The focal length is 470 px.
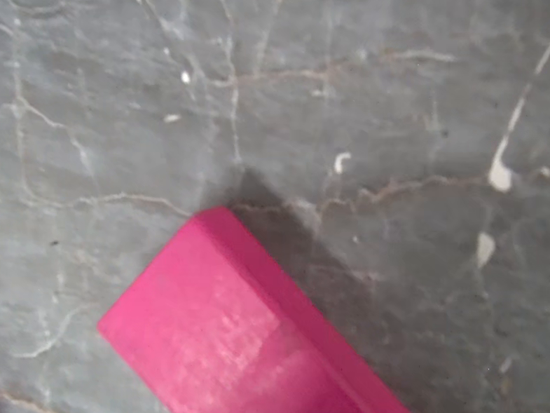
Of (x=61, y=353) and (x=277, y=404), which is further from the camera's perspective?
(x=61, y=353)

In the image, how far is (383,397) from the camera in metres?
0.084

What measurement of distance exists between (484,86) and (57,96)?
3.23 inches

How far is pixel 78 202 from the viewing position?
103 mm

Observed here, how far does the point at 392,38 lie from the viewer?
3.25 inches

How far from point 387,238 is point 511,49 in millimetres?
37

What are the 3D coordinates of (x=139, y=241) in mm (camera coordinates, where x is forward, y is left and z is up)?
(101, 27, -7)

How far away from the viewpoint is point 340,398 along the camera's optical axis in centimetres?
7.7

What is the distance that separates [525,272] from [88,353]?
9.1cm

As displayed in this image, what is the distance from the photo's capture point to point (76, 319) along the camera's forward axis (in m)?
0.107

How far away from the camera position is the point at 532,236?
0.259 feet

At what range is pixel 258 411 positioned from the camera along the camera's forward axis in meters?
0.081

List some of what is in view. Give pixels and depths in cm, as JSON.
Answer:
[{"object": "magenta rectangular wooden block", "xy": [265, 378], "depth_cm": 8.0}]

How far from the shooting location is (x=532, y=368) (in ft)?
0.266

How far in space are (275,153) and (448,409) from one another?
0.057 meters

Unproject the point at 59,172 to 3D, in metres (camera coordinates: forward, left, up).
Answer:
(0.104, 0.043, 0.006)

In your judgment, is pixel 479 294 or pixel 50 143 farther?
pixel 50 143
